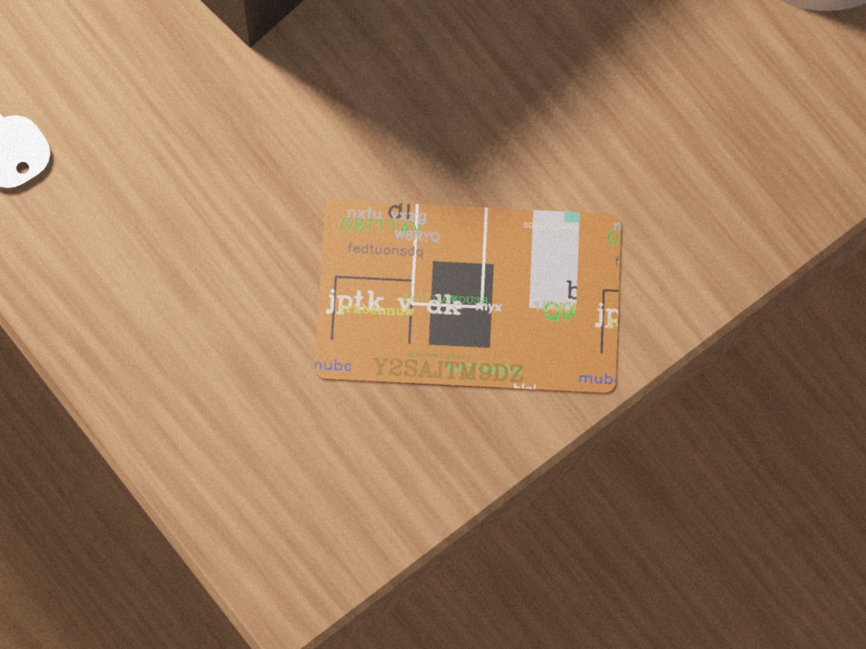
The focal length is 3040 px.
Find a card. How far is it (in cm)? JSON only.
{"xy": [468, 296], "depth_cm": 87.3}
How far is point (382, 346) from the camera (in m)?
0.868
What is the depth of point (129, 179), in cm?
88.3
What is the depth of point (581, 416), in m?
0.864
